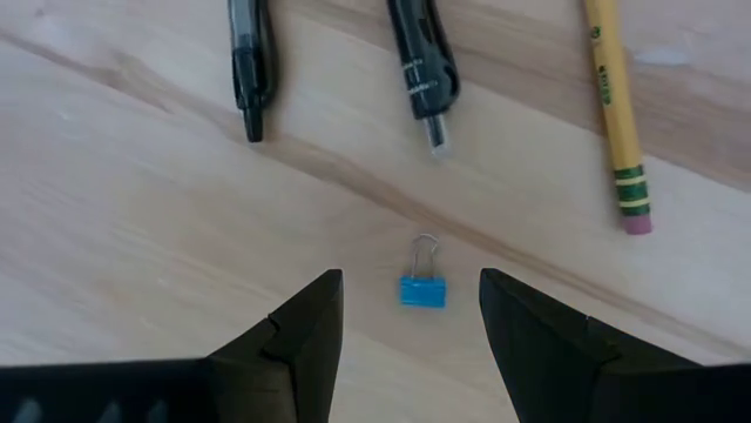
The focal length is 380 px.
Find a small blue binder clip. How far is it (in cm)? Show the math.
Location: (424, 288)
Edges: (423, 234), (423, 307)
Apparent span = 307 − 234 = 73 px
True span ≈ 2.4 cm
Distance = focal length × true span ÷ apparent span = 380 × 2.4 ÷ 73 = 12.5 cm
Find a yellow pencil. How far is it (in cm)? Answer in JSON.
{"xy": [611, 71], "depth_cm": 10.7}
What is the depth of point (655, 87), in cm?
10.9
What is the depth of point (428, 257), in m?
0.129
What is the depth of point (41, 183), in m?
0.154
